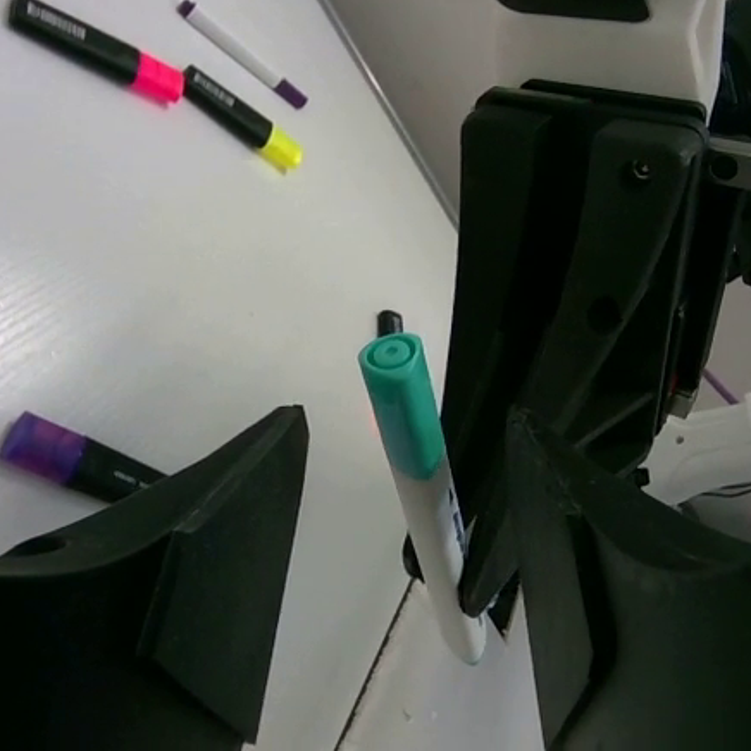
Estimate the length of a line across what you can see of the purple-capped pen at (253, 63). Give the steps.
True size ≈ 12.0 cm
Edges: (181, 4), (303, 105)
Size in pixels = √((303 - 181)² + (105 - 4)²) = 158 px
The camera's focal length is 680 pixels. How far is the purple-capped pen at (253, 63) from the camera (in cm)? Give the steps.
Depth = focal length · true size / size in pixels = 680 · 12.0 / 158 = 51.6 cm
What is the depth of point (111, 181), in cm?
41.5
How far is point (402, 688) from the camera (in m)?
0.481
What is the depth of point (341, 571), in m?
0.473
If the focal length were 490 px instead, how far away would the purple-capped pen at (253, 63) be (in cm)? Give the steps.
Depth = focal length · true size / size in pixels = 490 · 12.0 / 158 = 37.2 cm
